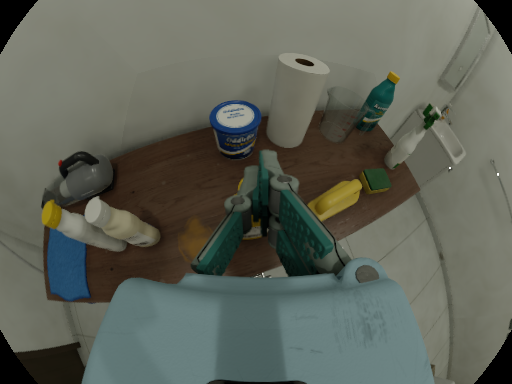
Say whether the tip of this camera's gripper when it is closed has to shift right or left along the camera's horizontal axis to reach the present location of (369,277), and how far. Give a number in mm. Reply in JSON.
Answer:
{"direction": "right", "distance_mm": 28}

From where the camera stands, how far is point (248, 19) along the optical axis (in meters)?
0.243

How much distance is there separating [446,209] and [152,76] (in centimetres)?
234.7

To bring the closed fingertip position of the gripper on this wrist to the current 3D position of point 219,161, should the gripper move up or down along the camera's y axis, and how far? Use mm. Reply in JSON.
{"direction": "up", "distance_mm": 72}

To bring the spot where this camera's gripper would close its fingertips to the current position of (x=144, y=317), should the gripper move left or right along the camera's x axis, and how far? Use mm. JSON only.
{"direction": "left", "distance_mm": 28}

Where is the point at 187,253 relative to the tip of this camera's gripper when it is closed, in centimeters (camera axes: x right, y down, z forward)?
(-14.7, 13.4, 20.2)

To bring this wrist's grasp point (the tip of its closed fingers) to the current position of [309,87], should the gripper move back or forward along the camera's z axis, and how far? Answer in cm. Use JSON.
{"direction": "forward", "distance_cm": 16.1}

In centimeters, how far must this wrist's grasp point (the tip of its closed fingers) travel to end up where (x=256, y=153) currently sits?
33.5

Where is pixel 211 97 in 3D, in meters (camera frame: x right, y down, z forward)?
(-0.119, -0.253, 0.412)

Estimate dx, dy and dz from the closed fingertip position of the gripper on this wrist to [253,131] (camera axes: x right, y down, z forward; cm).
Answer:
(-0.9, -12.6, 23.4)

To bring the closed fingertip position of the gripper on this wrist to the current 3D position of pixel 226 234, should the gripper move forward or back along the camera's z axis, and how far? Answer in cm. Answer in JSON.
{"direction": "back", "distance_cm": 5.6}

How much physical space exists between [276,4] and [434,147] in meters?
1.168

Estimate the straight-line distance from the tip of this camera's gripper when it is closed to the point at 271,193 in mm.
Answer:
43

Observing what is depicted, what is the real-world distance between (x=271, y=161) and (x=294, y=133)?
0.344 m

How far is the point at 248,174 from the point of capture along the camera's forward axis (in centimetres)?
12.5

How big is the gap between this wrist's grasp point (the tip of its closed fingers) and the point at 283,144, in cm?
35.7

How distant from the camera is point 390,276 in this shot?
40.98 inches

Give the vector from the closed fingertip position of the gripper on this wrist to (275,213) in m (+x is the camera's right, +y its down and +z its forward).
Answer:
(0.007, 0.017, -0.039)

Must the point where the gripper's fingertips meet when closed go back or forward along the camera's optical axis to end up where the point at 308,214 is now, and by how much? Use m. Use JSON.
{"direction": "back", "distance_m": 0.066}

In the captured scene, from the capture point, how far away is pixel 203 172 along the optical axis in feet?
1.368
